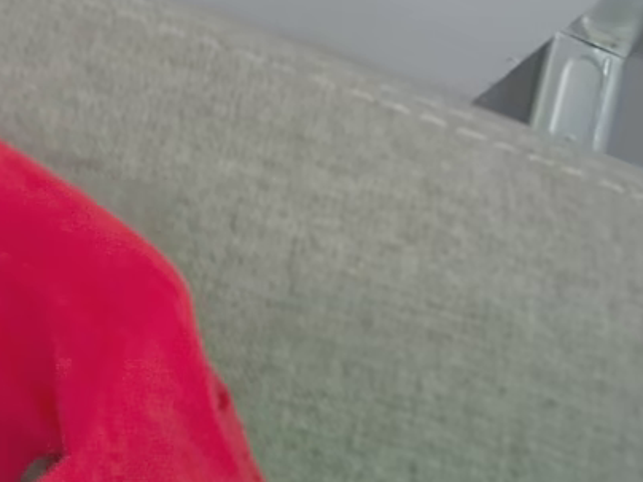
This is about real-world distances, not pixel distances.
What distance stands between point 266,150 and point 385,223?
0.88 inches

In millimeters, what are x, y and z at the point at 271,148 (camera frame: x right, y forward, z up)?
(-8, 136, 15)

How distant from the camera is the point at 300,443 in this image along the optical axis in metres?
0.116

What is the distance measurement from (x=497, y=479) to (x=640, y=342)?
1.48 inches

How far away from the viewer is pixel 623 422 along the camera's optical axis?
13.9 cm

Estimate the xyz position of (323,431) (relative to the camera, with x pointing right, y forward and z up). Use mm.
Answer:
(1, 118, -28)

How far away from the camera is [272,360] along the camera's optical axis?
0.120 metres

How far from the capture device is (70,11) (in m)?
0.131

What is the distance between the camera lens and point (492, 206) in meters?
0.146

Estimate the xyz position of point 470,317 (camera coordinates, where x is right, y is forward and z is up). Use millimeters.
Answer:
(22, 137, -12)

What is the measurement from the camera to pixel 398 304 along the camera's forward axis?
133mm

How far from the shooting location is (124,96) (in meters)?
0.129

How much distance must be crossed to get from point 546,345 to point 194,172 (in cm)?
6.2

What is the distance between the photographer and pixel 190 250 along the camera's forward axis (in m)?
0.123

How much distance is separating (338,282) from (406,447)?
0.027m

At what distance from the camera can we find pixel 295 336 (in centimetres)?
12.3
